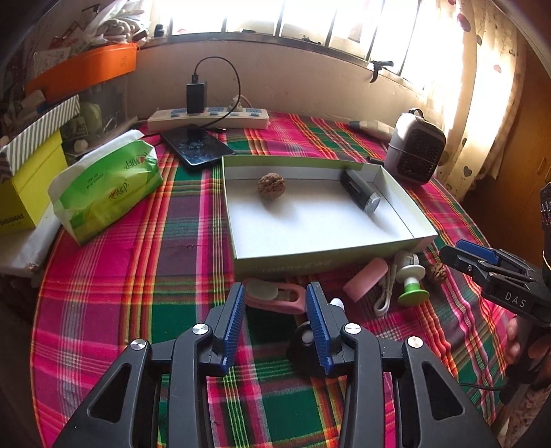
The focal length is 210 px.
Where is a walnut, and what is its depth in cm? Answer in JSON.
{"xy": [271, 185], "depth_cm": 22.7}
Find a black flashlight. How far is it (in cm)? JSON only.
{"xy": [360, 194], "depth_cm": 25.6}
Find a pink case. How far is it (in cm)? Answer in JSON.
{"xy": [276, 296], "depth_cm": 14.5}
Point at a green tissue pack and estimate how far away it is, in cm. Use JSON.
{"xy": [103, 191], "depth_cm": 16.7}
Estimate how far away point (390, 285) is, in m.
0.181
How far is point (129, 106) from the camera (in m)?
0.387
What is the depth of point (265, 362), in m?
0.131
